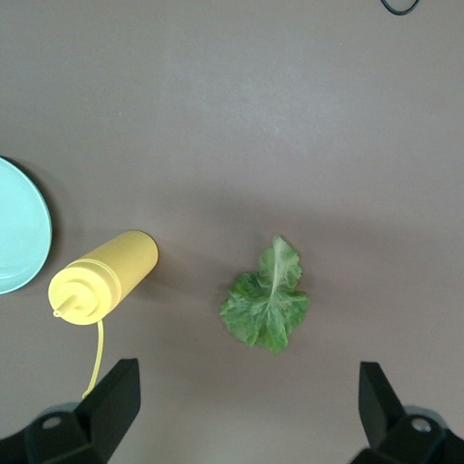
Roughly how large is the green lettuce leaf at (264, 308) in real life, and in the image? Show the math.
Physical span ≈ 14.0 cm
Opposite edges: (237, 338), (302, 267)
Span in the image = sqrt((302 - 237)^2 + (338 - 267)^2) = 96 px
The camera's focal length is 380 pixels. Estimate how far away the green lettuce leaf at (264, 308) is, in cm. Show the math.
Depth = focal length * physical span / span in the image = 380 * 14.0 / 96 = 55.4 cm
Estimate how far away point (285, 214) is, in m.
0.510
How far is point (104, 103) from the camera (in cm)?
48.1
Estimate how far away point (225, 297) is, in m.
0.539
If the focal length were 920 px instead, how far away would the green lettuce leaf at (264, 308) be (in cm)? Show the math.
Depth = focal length * physical span / span in the image = 920 * 14.0 / 96 = 134.2 cm
